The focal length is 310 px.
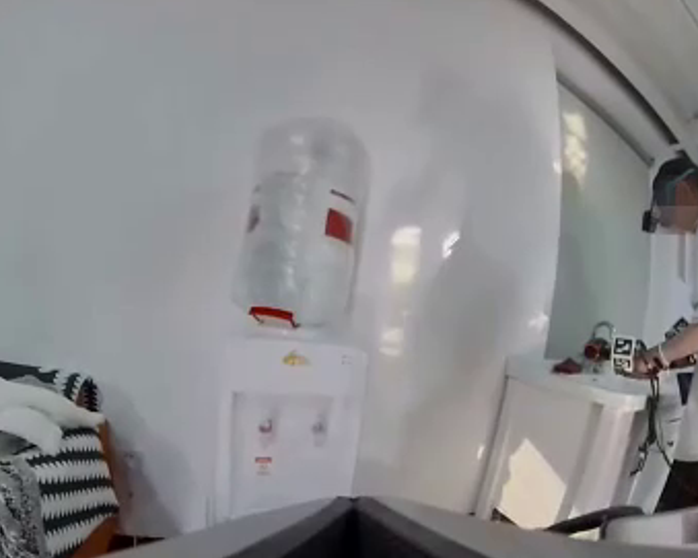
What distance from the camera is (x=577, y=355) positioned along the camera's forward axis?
127.7cm

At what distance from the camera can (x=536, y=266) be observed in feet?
3.847

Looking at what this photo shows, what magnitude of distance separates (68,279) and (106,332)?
18.0 centimetres

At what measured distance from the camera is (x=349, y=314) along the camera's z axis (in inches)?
35.40

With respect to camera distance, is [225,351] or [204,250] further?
[204,250]

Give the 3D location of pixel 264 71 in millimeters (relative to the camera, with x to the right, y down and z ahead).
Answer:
(-246, -643, 877)

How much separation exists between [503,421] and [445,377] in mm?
332

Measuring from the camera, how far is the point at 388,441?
2.976 ft

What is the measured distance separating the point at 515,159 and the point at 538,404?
37.09 inches

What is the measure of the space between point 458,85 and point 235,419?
132.2 cm

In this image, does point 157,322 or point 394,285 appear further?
point 394,285

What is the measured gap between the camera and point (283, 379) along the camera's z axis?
1.768 ft

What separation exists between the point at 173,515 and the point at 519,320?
1388 mm

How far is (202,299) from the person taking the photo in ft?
2.536

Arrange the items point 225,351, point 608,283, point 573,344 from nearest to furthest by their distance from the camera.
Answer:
point 225,351 → point 573,344 → point 608,283

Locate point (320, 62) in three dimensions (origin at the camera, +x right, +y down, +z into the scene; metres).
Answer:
(-0.086, -0.701, 0.935)

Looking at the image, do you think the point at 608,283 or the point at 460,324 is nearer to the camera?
the point at 460,324

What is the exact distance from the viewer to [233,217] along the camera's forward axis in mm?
818

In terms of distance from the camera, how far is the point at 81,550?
327mm

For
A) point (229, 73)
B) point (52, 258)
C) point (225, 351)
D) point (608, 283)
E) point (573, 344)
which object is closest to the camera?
point (225, 351)

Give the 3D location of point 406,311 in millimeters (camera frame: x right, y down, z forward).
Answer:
(181, 100, 961)

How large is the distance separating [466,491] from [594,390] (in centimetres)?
63.3

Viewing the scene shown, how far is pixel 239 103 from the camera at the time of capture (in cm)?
84.6
